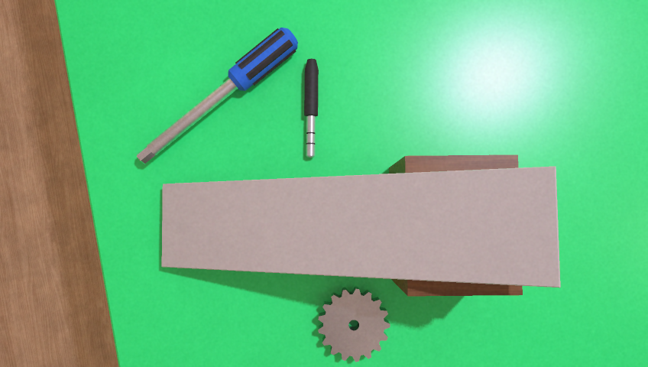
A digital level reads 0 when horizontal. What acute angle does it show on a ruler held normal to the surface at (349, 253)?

64 degrees

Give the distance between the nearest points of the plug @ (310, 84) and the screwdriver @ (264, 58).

1.0 centimeters

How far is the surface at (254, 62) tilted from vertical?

82 degrees

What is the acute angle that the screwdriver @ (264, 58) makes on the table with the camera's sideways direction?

40 degrees

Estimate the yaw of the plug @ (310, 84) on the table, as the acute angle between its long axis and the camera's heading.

5 degrees

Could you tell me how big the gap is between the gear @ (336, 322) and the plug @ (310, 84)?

9.4 centimeters

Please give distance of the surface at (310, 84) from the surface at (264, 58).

3.7 centimeters

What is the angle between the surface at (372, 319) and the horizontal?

0 degrees

